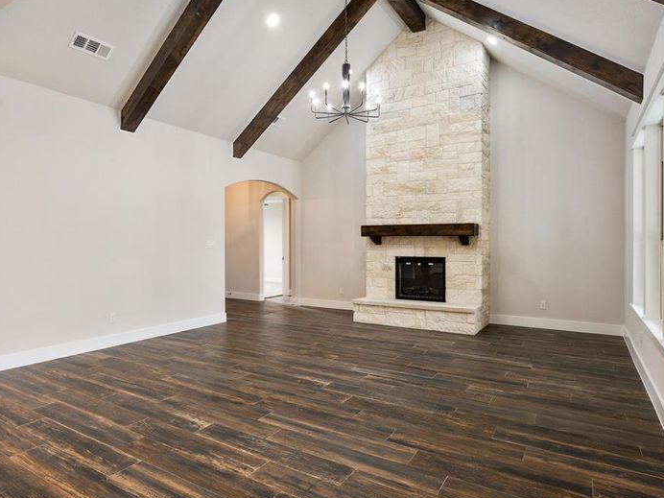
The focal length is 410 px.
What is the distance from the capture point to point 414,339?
537 centimetres

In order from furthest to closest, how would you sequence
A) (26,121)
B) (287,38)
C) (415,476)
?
(287,38) > (26,121) > (415,476)

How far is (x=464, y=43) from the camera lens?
19.3 feet

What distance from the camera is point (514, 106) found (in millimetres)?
6109

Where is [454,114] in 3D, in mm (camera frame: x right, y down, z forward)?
(1787, -1957, 5960)

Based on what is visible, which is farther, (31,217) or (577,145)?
(577,145)

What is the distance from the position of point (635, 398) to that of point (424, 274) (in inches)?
132

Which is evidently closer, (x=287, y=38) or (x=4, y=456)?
(x=4, y=456)

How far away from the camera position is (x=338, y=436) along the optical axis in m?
2.70

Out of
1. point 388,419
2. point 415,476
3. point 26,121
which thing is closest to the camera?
point 415,476

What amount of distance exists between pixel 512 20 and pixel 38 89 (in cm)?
518

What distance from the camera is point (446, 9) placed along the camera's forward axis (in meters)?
4.86

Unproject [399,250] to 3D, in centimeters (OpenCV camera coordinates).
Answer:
(108, 3, 649)

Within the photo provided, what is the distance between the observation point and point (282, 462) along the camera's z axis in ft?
7.80

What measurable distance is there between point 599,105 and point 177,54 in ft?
17.4

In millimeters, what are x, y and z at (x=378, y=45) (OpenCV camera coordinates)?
(736, -3193, 6465)

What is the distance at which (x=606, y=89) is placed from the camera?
15.6ft

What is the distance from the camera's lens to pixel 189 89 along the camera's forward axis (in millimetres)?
5484

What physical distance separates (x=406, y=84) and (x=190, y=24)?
3292 mm

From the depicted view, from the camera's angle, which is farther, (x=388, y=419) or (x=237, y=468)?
(x=388, y=419)

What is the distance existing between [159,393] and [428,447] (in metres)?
2.27

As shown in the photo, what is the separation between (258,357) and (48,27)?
385cm

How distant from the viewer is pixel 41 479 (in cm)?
226
